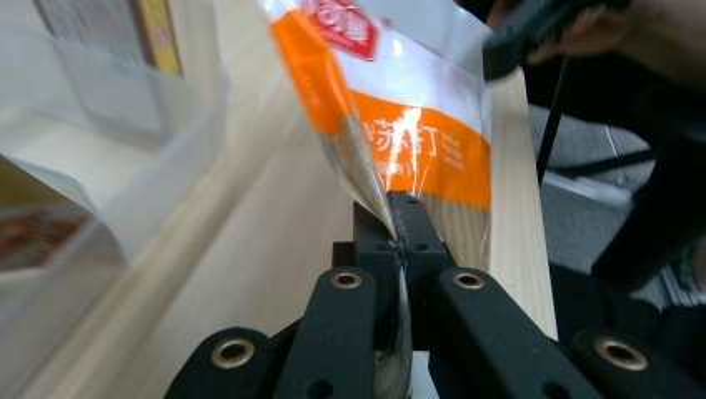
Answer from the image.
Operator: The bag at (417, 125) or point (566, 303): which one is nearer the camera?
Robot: bag at (417, 125)
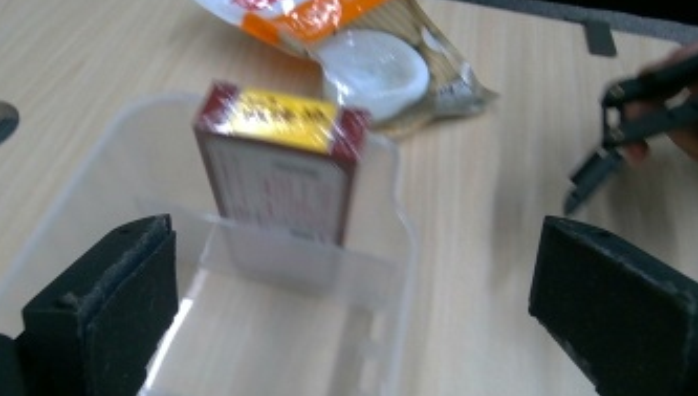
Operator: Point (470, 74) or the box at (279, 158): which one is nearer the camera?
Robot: box at (279, 158)
